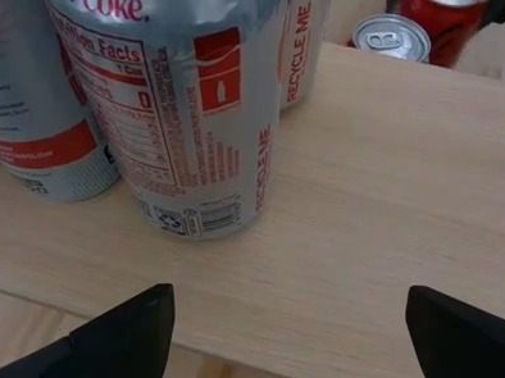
Which direction, right or left, would a robot push the white can at (306,26) to get it to the red can at (449,18)?
a: right b: left
Answer: a
From the camera's view, to reach the white can at (306,26), which way must the silver can at (389,36) travel horizontally?
a: right b: left
Answer: b
If the gripper has to avoid the red can at (449,18), which way should it move vertically in the image, up or down?
a: down b: up
Answer: a
Using the red can at (449,18) as the baseline, is the white can at (306,26) farther from the camera or closer to it?
a: closer b: farther
Answer: a
Say the robot moves its gripper 0.1 m forward in the direction it's pointing. Would the fingertips end up short of where they'd be level with the silver can at (389,36)?
a: No b: Yes
Answer: b
